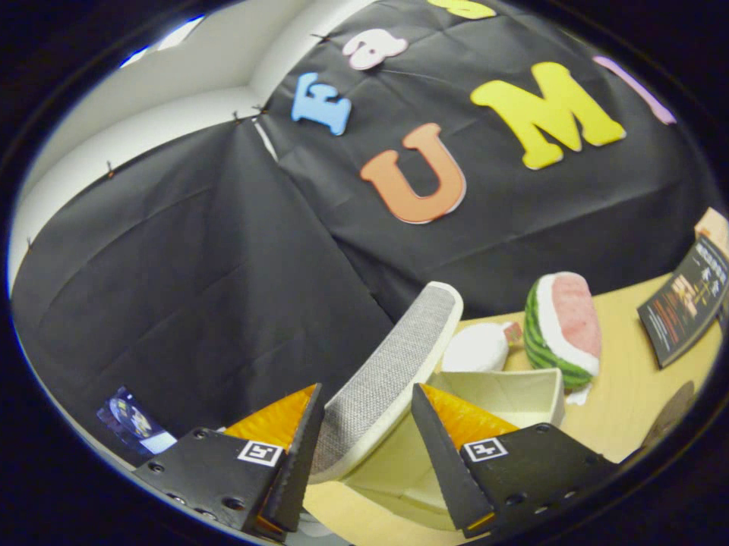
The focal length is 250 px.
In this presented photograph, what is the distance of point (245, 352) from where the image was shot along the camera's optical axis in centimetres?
75.4

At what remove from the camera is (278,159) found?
3.148 feet

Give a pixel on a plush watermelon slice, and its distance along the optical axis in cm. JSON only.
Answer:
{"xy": [562, 327], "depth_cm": 29.5}

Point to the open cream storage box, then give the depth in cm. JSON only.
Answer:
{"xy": [515, 398], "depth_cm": 27.6}

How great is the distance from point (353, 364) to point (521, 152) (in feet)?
3.32

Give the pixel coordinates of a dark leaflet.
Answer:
(687, 299)

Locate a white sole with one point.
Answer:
[391, 371]

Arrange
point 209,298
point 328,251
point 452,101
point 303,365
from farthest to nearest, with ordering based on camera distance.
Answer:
point 328,251, point 303,365, point 209,298, point 452,101

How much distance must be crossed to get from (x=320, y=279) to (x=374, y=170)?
50.4 centimetres

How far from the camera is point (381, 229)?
0.88 m

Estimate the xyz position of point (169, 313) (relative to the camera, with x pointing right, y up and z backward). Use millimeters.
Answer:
(-674, -155, -628)

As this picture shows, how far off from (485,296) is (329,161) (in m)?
0.82

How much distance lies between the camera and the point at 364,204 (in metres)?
0.88

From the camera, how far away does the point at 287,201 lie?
91.3 cm

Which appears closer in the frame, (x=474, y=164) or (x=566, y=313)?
(x=566, y=313)

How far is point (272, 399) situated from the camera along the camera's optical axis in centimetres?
75.0

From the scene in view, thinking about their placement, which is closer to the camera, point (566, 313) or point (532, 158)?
point (566, 313)

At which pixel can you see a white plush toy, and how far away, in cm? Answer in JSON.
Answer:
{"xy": [481, 347], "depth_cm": 43.2}

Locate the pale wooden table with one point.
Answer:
(629, 394)

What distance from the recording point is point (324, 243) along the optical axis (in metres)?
0.96

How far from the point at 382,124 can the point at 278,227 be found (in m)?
0.58

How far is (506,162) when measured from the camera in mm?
517

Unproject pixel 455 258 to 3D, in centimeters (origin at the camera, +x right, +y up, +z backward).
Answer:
(29.4, 5.6, -75.7)
